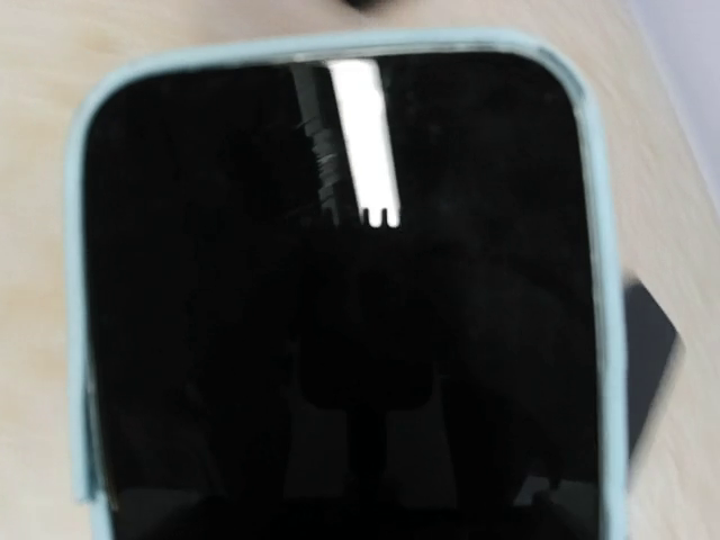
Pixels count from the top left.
How far does the camera sit from the spot at pixel column 27, row 369?
approximately 188 mm
Which object has the greater depth, the spot at pixel column 608, row 176 or the spot at pixel column 600, row 50?
the spot at pixel column 600, row 50
quick q: the spot at pixel column 609, row 172 farther from cam than the spot at pixel column 194, row 37? (Y/N)
Y
How far away from the viewer does the spot at pixel column 433, row 20 sit?
approximately 383 mm
how far away is the spot at pixel column 656, row 262 from the camera in this shot
approximately 418 mm
Distance of the spot at pixel column 194, row 37 relative to the spot at pixel column 656, row 262?
approximately 366 mm
How far would I have to move to get from the spot at pixel column 608, row 176 to the spot at pixel column 609, row 172 in a straight line?
approximately 5 mm
